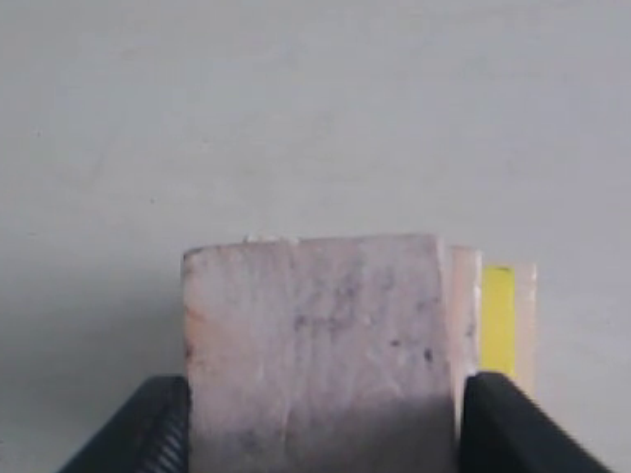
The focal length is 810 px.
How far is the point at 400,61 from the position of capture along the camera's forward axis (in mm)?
373

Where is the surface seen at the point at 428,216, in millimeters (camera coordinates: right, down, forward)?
(50, -9, 355)

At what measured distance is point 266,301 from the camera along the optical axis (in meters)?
0.117

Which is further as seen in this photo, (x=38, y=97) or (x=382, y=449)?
(x=38, y=97)

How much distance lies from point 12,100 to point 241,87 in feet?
0.391

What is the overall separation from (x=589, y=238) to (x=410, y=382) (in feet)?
0.824

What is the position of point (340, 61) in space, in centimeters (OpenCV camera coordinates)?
(1.2, -8.3, 37.9)

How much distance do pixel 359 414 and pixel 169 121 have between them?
0.298 metres

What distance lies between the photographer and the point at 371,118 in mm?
370

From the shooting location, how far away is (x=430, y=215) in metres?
0.355

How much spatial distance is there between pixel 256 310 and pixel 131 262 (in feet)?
0.885

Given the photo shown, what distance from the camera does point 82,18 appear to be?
1.346 feet

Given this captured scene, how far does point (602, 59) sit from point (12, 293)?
0.951 feet

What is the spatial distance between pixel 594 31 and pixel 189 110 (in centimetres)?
18.9

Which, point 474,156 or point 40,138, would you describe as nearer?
point 474,156

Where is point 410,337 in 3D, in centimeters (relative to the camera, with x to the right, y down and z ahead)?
(1.3, 1.4, 11.2)

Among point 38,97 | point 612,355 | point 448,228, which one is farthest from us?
point 38,97

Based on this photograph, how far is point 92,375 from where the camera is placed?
1.206 ft

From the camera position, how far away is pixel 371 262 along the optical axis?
0.116 meters

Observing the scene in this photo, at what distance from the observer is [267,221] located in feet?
1.207

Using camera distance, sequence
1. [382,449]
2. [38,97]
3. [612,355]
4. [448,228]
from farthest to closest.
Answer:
1. [38,97]
2. [448,228]
3. [612,355]
4. [382,449]

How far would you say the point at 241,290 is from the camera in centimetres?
11.8

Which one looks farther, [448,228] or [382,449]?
[448,228]
